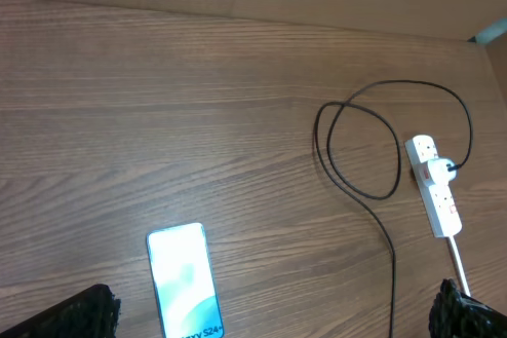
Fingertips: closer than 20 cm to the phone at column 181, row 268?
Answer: No
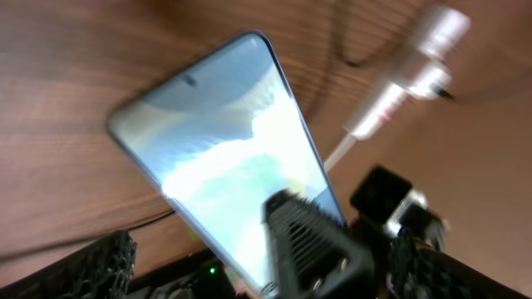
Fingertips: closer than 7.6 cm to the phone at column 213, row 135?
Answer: Yes
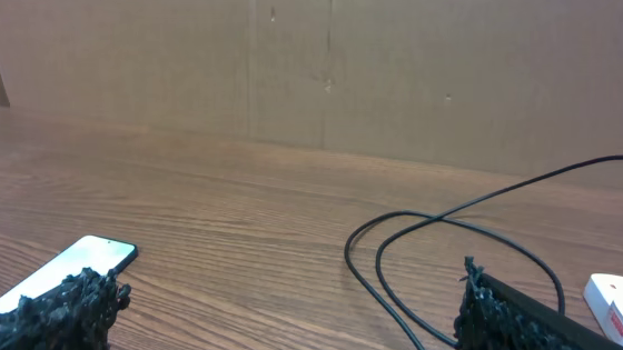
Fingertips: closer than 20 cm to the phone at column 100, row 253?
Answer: No
